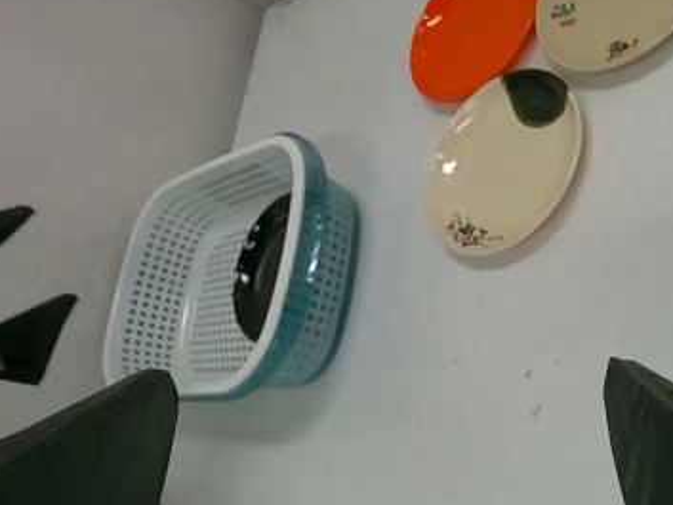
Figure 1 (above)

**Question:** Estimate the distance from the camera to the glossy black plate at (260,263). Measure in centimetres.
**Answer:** The camera is 76.5 cm from the glossy black plate at (260,263).

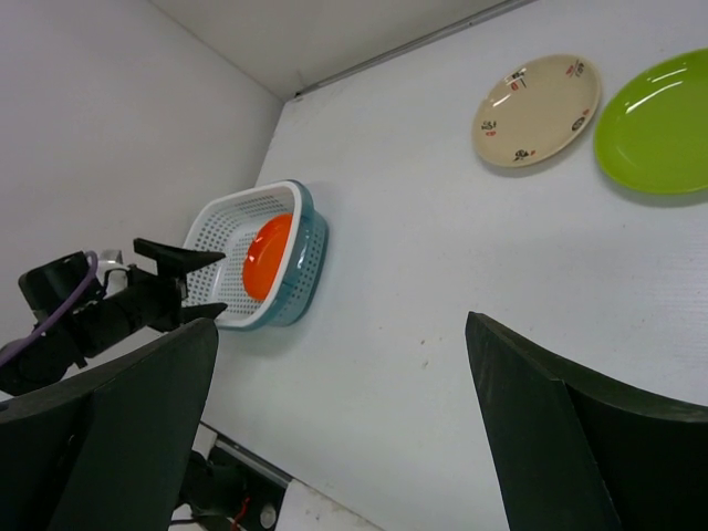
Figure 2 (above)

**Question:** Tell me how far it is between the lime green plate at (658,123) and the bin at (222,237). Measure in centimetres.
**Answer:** ~73.9 cm

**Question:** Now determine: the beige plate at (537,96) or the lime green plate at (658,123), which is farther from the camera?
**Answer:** The more distant is the beige plate.

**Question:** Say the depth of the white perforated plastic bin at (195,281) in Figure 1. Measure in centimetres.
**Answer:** Roughly 92.5 cm from the viewpoint.

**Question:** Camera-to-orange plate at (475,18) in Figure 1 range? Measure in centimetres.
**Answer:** Maybe 65.1 cm.

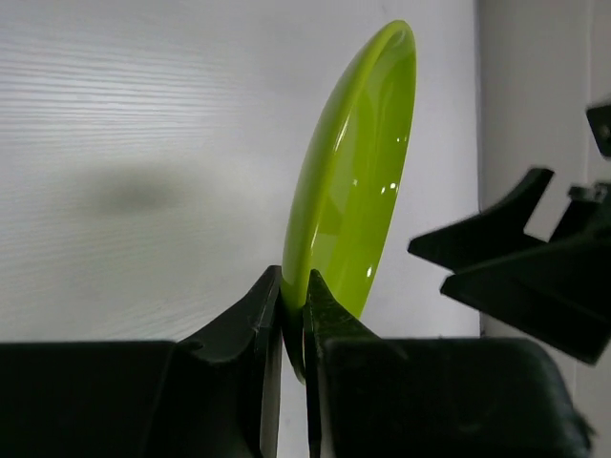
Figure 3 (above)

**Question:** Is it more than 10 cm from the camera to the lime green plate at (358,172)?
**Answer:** Yes

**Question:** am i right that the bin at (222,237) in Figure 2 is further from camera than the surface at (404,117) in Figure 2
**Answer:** Yes

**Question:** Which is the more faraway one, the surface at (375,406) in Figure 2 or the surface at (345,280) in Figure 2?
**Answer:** I think the surface at (345,280) in Figure 2.

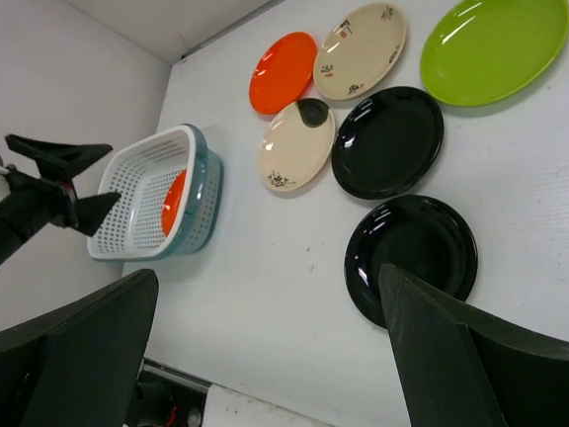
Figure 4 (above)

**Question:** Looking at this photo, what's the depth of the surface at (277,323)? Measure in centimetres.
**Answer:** It's about 52.9 cm away.

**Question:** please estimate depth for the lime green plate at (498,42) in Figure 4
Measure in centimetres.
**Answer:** The camera is 43.2 cm from the lime green plate at (498,42) in Figure 4.

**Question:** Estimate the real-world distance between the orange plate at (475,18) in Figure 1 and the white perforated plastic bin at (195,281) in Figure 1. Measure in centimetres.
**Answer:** Looks like 46.3 cm.

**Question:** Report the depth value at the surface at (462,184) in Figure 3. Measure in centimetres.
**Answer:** It's 60.7 cm away.

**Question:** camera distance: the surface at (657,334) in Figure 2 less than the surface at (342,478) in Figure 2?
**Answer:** Yes

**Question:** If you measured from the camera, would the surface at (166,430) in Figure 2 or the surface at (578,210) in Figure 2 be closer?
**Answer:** I'd say the surface at (166,430) in Figure 2.

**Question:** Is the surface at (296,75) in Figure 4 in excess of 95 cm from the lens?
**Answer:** No

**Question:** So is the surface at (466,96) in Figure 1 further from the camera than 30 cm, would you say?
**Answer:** Yes

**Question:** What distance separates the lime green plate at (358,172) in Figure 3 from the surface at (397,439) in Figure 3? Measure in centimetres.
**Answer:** That's roughly 18.8 cm.

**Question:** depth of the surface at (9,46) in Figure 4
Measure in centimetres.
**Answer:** Roughly 78.4 cm.

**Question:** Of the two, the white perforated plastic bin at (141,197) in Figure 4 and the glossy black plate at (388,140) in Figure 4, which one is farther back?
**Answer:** The more distant is the white perforated plastic bin.

